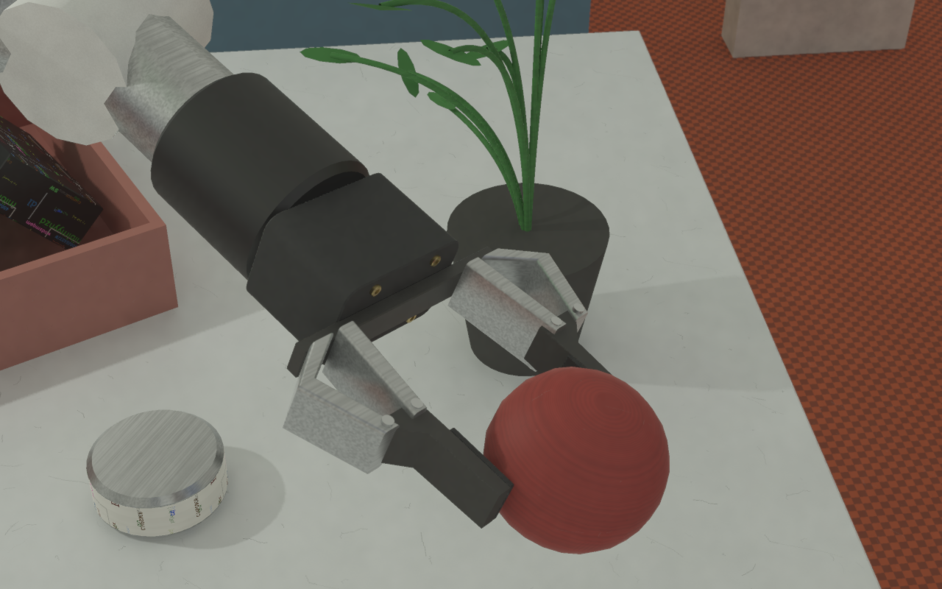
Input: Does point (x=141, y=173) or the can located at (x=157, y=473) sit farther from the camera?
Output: When point (x=141, y=173) and the can located at (x=157, y=473) are compared by camera distance, the farther is point (x=141, y=173).
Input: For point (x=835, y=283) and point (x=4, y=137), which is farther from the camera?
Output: Measured from the camera, the farther of point (x=835, y=283) and point (x=4, y=137) is point (x=835, y=283).
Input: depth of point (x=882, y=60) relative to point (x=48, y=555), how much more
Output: The additional distance from the camera to point (x=882, y=60), beyond point (x=48, y=555), is 73 inches.
